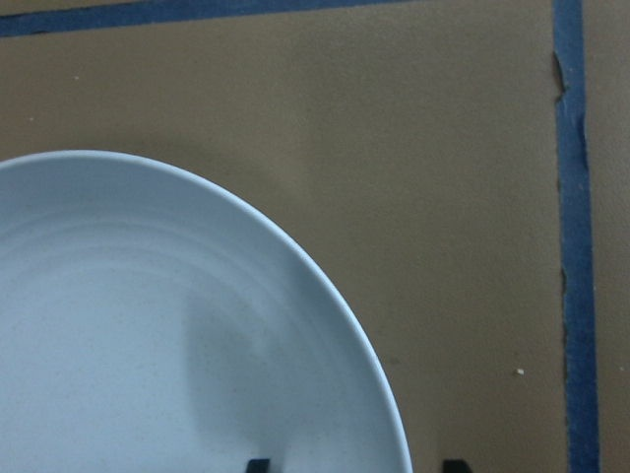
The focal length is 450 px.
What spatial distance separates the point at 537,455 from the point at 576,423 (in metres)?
0.017

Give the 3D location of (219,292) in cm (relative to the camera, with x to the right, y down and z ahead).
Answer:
(-3.5, 2.1, 16.5)

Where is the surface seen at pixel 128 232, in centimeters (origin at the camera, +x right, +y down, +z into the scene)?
(-7.0, -0.1, 16.9)

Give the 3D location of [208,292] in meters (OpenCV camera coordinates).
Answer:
(-0.039, 0.021, 0.166)

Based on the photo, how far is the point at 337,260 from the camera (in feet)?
0.544

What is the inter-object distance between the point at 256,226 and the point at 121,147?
0.072 meters

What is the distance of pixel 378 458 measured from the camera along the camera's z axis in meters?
0.143

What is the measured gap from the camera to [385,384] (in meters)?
0.142

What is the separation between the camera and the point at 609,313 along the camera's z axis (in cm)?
15.1

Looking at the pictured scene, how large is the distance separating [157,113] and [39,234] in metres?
0.064

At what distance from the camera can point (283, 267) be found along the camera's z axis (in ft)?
0.505

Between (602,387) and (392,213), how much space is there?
9.0 centimetres

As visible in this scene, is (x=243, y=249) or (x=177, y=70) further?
(x=177, y=70)

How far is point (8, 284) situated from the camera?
6.85 inches

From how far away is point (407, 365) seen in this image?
0.523 ft

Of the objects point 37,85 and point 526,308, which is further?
point 37,85

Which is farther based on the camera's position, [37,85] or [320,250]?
[37,85]

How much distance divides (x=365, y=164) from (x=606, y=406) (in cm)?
11.5

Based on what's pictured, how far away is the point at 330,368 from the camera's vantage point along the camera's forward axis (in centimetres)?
15.2

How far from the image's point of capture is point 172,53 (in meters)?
0.182

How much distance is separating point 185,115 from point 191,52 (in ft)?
0.084
